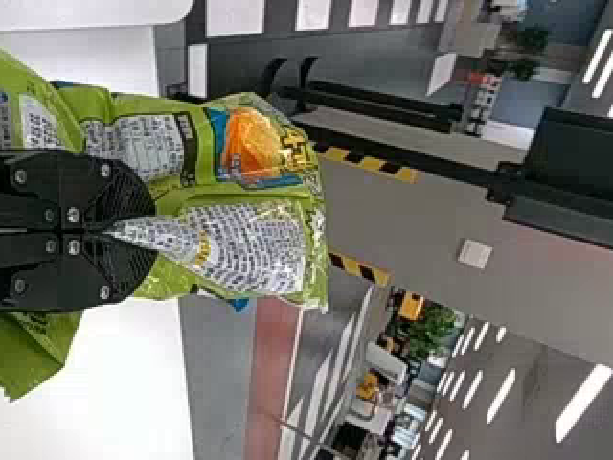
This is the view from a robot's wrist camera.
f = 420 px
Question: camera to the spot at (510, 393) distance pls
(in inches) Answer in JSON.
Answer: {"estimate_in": 264.1}

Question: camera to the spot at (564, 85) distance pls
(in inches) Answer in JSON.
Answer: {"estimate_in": 486.4}

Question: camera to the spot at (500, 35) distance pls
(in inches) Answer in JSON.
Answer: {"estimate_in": 491.8}

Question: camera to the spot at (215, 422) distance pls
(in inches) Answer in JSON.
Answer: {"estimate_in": 114.7}

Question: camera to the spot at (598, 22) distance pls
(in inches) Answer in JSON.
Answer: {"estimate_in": 453.2}

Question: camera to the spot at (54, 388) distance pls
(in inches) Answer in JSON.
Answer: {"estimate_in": 19.2}

